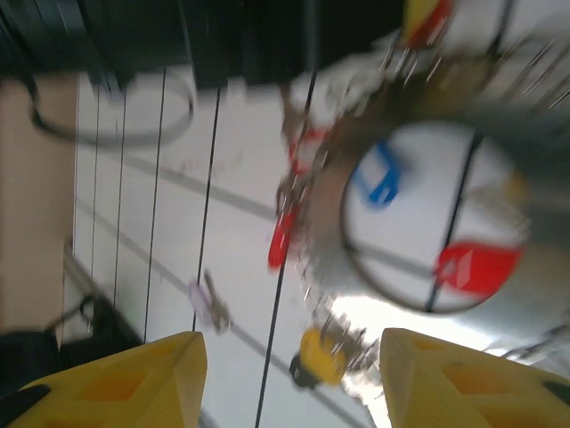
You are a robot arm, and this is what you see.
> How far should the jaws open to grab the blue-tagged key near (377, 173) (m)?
around 0.025 metres
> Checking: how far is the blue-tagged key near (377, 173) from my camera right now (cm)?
around 18.3 centimetres
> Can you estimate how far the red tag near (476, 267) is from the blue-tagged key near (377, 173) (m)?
around 0.065 metres
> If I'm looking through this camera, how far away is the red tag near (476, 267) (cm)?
around 15.0 centimetres
